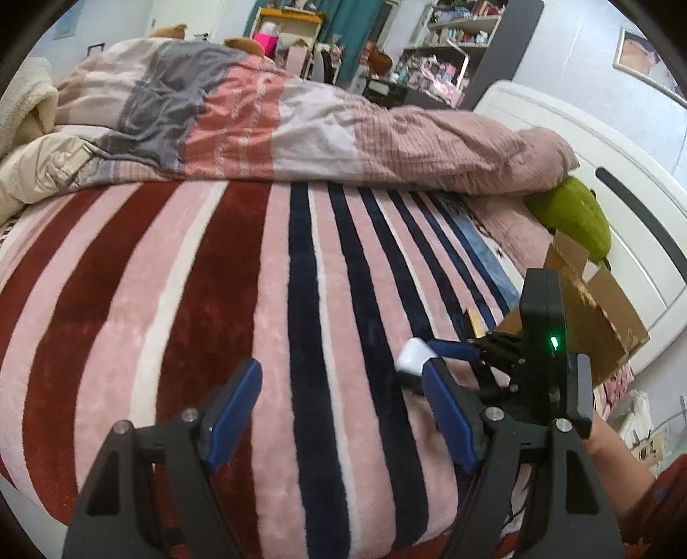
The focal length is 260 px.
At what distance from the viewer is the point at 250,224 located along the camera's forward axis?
0.320 meters

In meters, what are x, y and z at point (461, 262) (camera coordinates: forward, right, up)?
(0.436, 0.214, 0.051)

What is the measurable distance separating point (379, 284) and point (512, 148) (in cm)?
47.4

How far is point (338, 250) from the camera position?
0.340 m

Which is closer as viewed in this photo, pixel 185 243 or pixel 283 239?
pixel 185 243

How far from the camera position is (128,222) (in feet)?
0.805

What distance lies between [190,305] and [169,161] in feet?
0.933

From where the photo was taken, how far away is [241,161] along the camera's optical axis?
1.232 ft

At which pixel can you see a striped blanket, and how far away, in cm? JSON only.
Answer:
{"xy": [266, 310], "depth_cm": 24.1}

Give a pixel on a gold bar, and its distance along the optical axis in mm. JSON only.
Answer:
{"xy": [475, 323], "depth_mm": 315}

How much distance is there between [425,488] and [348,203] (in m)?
0.428

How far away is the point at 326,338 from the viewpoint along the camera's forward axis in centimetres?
24.3

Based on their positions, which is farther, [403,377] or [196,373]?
[403,377]

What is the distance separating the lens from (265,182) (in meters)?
0.409

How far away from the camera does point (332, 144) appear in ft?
1.372

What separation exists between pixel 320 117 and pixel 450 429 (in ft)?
1.654

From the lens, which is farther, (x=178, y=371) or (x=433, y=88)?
(x=433, y=88)

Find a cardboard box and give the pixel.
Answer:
[601,310]

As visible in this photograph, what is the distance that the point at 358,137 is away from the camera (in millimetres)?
438

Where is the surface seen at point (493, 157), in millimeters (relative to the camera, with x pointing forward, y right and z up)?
(466, 339, 301)
